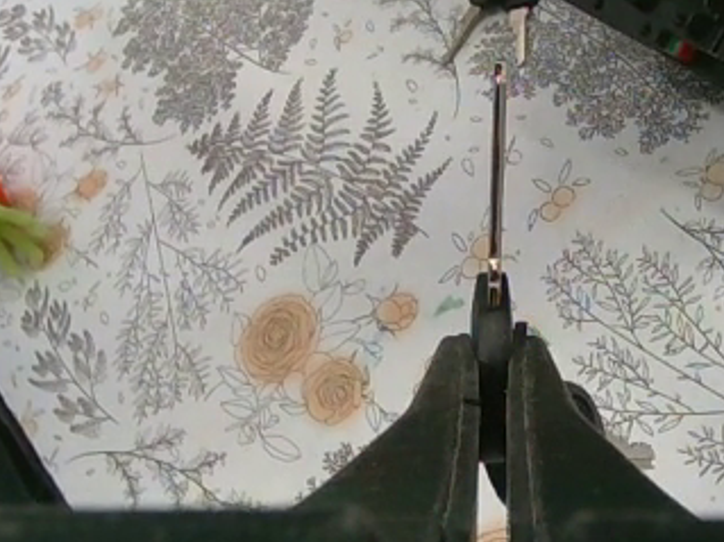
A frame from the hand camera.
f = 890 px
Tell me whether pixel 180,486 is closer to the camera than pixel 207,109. yes
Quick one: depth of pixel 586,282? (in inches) 12.7 in
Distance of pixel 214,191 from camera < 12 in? no
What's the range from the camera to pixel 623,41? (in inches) 14.1 in
